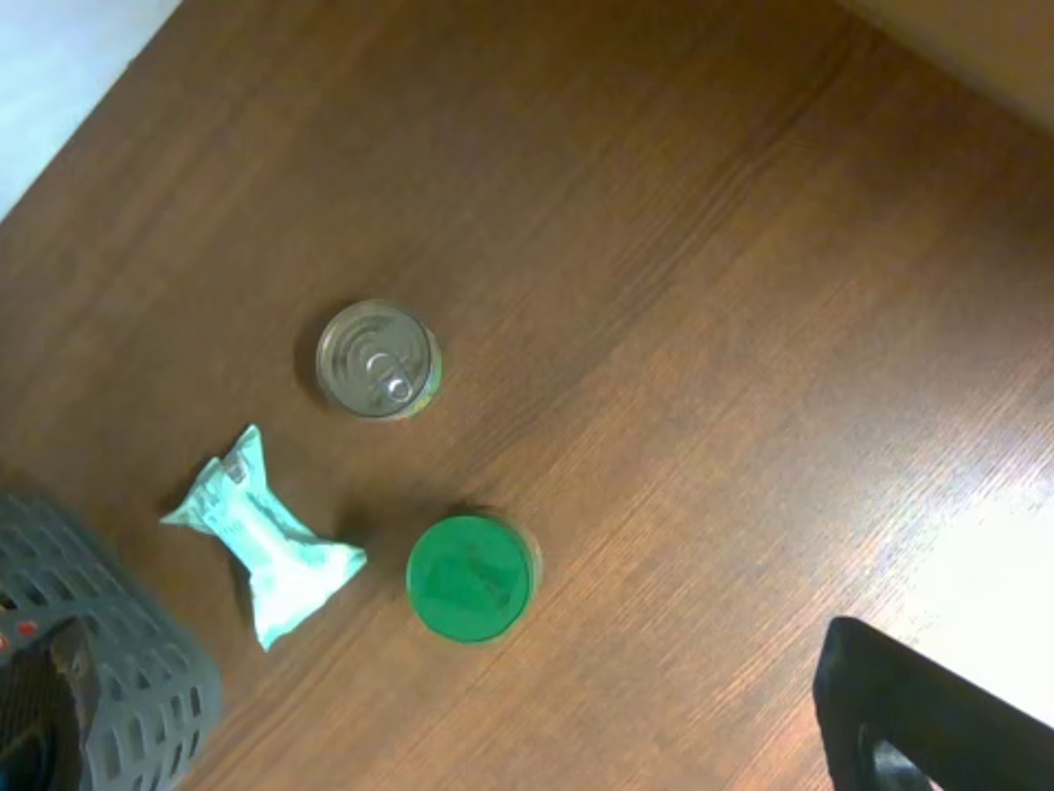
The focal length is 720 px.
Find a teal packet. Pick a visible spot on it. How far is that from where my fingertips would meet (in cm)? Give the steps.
Where the fingertips would meet: pixel (457, 655), depth ≈ 9.5 cm
Teal packet: pixel (301, 567), depth ≈ 43.5 cm
Ahead = object depth − fingertip depth = 43.5 − 9.5 = 34.0 cm
Right of the fingertips ≈ -9.6 cm
Down from the fingertips ≈ 7.2 cm
Total distance = √(ahead² + right² + down²) = √(34.0² + (-9.6)² + 7.2²) = 36.1 cm
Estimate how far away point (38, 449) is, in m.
0.518
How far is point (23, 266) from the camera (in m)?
0.538
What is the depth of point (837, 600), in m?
0.414
